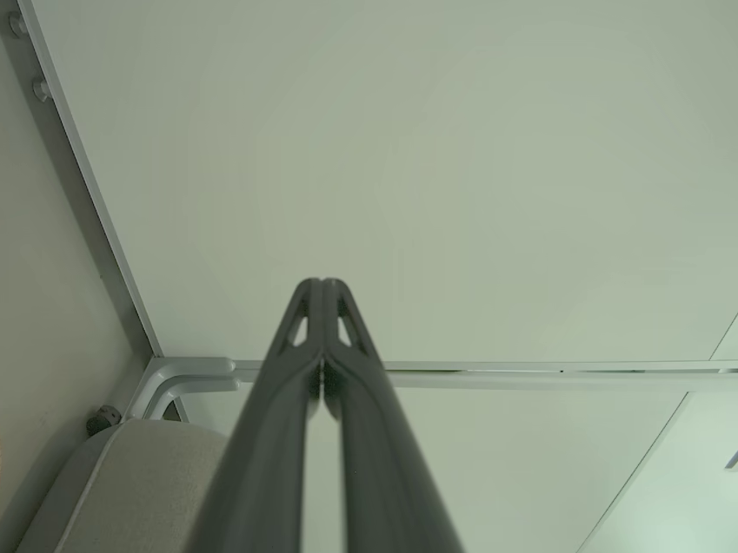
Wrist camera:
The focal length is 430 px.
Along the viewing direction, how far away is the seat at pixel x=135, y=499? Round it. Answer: 56 centimeters
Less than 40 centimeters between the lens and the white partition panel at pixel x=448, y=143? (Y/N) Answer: N
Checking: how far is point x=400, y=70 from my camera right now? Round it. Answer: 57 centimeters
